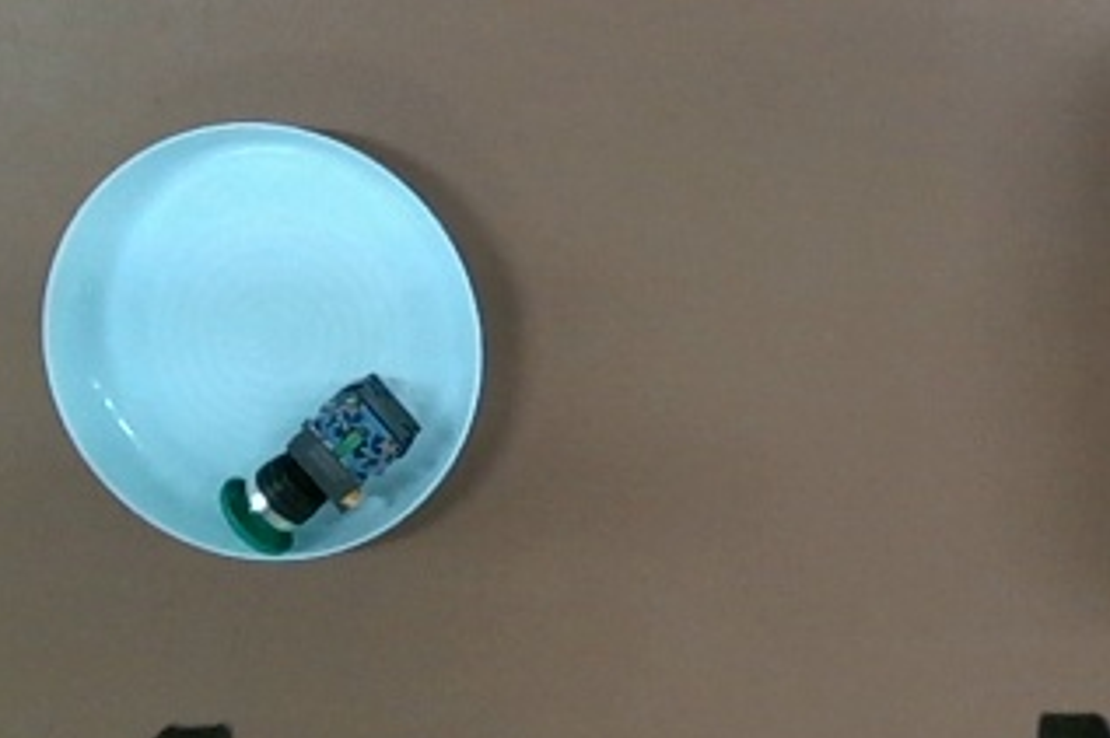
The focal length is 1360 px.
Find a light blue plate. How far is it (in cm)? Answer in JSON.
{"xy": [250, 271], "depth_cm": 56.9}
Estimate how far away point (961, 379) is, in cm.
56.4
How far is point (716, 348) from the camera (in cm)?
56.7
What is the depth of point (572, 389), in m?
0.573
